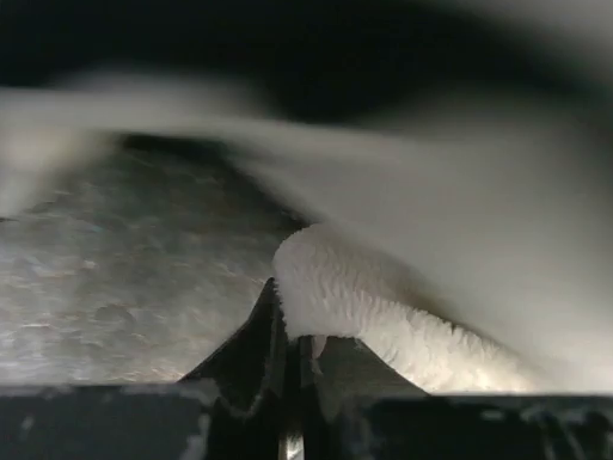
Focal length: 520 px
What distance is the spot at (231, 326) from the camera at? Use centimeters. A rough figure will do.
about 29 cm

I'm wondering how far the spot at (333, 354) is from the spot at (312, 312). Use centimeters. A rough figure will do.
about 2 cm

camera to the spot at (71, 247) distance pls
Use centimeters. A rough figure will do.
about 25 cm

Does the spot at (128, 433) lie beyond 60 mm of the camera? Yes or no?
no

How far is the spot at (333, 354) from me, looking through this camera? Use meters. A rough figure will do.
about 0.09 m

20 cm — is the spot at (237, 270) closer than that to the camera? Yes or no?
no

